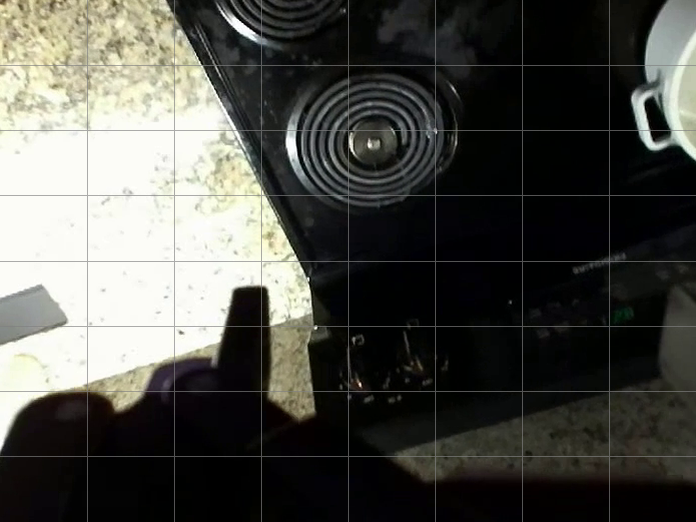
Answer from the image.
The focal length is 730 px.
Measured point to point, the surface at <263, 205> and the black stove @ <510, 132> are 35 cm apart.
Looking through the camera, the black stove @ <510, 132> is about 94 cm away.
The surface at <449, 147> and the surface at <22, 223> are 60 cm apart.
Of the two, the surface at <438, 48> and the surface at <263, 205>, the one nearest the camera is the surface at <438, 48>.
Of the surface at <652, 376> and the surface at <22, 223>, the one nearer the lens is the surface at <652, 376>.
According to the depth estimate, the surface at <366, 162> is 94 cm from the camera.
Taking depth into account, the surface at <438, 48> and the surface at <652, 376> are 44 cm apart.
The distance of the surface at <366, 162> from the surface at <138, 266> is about 38 cm.
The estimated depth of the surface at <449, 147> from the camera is 94 cm.
